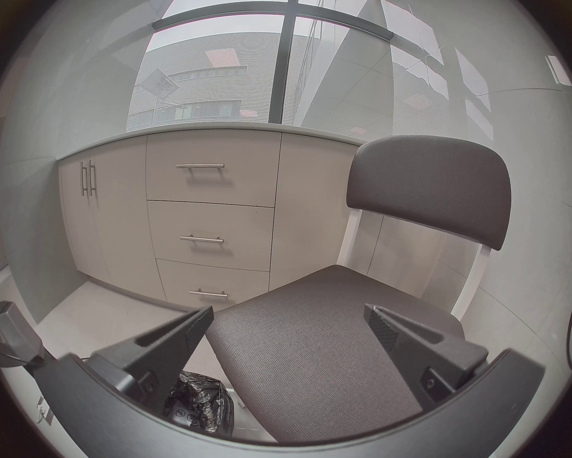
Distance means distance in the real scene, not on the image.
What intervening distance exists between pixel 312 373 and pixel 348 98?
117.2 centimetres

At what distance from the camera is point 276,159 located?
42.9 cm

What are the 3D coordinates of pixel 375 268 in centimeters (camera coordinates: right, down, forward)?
(34.9, 15.4, 56.1)

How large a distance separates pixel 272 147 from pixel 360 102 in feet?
2.642

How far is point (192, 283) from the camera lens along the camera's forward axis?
54.2 cm

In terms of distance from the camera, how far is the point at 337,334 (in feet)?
0.627

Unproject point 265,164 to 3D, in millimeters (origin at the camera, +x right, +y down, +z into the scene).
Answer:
(-58, -183, 431)

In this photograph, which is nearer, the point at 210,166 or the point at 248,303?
the point at 248,303

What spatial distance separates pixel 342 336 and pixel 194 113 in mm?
1209

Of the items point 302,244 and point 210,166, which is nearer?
point 210,166

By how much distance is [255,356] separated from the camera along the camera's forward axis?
151 mm

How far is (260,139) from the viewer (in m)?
0.408

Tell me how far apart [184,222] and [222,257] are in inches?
6.79

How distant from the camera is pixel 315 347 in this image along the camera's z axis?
0.556 feet

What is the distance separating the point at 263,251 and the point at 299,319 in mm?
320

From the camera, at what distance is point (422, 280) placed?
610mm

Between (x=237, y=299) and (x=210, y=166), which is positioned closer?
(x=210, y=166)

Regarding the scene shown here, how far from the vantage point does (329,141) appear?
0.420m

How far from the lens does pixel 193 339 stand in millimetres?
63

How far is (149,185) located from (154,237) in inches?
7.37

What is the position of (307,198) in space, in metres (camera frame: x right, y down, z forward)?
(0.064, -0.091, 0.470)

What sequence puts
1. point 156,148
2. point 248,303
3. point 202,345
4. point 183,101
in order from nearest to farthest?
point 248,303 → point 156,148 → point 202,345 → point 183,101

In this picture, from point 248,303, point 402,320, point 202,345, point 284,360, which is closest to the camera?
point 402,320
